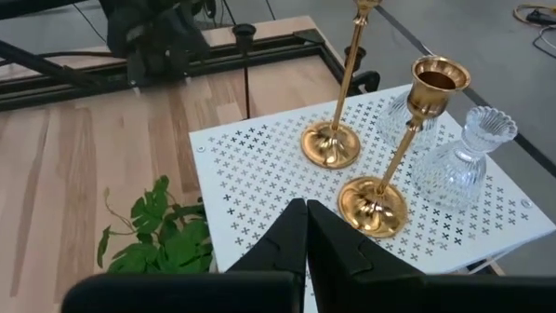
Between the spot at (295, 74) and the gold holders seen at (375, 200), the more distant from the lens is the spot at (295, 74).
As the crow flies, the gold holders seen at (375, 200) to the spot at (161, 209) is 23.3 cm.
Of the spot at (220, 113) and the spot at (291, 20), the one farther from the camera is the spot at (291, 20).
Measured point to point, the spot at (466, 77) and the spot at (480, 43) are 275.0 cm apart.
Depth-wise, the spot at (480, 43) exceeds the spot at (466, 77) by 217.2 cm.
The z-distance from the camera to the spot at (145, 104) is 59.7 cm.
